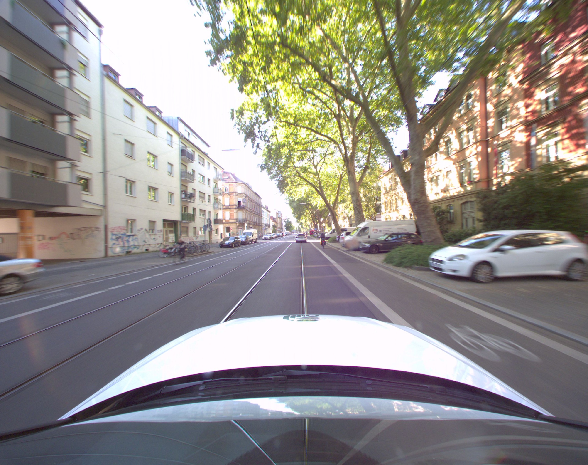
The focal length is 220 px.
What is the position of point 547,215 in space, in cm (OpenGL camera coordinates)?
(1376, 88, -1215)

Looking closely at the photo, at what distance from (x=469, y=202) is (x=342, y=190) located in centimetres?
2638

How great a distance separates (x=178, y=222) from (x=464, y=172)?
106 feet

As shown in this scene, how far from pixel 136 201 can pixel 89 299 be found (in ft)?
57.9

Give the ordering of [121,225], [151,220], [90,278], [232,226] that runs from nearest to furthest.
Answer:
[90,278] < [121,225] < [151,220] < [232,226]

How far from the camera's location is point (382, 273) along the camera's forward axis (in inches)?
331

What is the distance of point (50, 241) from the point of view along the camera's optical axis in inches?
659

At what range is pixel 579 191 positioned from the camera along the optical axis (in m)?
13.1

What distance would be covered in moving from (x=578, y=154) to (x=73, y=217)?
34.0 m

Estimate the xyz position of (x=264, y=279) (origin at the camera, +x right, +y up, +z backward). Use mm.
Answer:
(-1145, -1596, -7403)

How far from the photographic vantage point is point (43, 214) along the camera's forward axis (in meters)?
14.4

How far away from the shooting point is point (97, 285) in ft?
25.1

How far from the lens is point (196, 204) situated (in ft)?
106

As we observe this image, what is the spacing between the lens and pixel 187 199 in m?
29.7

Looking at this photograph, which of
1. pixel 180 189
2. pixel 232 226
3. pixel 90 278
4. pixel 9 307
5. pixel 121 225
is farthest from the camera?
pixel 232 226

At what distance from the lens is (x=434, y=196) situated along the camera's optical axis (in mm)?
26699

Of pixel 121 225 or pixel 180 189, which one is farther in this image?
pixel 180 189

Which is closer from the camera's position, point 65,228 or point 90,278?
point 90,278

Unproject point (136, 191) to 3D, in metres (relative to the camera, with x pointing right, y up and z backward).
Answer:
(-14.82, 3.60, -20.16)

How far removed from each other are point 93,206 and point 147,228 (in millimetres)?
5606

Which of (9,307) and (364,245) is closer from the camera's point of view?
(9,307)

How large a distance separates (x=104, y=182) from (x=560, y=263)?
2531 centimetres

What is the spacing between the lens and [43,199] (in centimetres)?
1173
